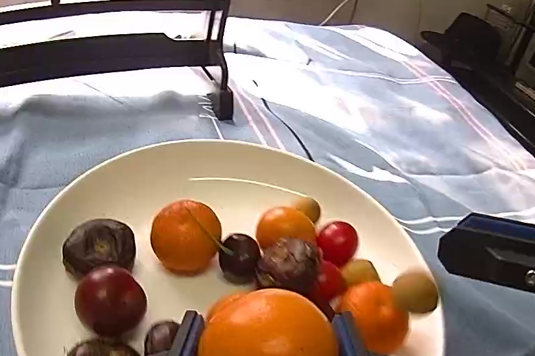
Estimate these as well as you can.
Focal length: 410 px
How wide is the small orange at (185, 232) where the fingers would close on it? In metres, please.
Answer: 0.041 metres.
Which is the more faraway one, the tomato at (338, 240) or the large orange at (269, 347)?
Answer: The tomato.
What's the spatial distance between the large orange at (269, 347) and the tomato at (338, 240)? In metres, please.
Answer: 0.175 metres.
